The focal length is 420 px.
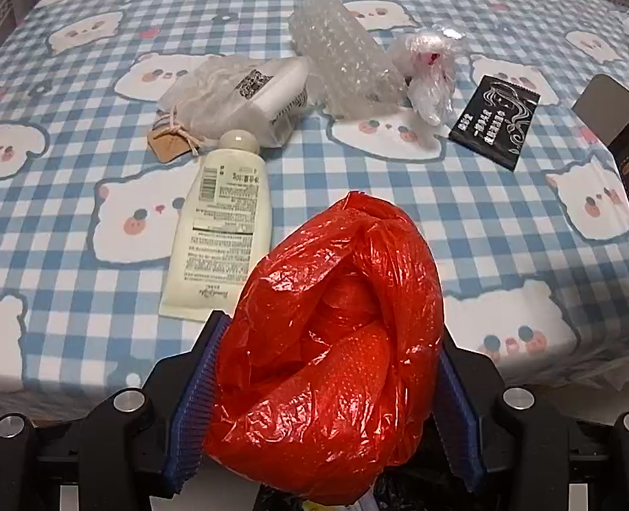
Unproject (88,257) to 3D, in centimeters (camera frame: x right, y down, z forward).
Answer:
(-14.6, 0.4, 24.7)

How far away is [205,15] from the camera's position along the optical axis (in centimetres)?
41.0

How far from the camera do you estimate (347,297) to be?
0.338 feet

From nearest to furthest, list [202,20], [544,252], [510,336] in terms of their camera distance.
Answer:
[510,336]
[544,252]
[202,20]

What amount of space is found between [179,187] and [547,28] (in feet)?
1.71

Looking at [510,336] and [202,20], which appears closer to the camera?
[510,336]

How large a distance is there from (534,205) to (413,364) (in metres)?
0.25

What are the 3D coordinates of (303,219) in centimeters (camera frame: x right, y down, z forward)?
(-0.7, -2.3, 27.0)

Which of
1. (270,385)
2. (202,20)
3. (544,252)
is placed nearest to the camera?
(270,385)

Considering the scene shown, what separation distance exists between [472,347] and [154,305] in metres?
0.19

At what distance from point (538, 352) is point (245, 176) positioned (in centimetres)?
21.1

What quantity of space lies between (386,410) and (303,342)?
0.03 m

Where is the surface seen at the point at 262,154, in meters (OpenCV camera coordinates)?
(-0.038, -0.072, 0.298)

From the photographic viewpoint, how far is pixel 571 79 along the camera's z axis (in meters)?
0.39

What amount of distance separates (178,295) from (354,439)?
6.82 inches

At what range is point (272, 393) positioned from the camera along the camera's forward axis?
0.09m

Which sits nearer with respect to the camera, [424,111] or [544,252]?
[544,252]

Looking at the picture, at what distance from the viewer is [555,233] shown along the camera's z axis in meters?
0.27

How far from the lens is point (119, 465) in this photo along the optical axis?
0.06m

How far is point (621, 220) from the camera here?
0.28 meters

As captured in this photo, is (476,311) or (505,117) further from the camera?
(505,117)

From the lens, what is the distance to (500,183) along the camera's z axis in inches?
11.64

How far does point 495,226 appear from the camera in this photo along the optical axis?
0.902 ft
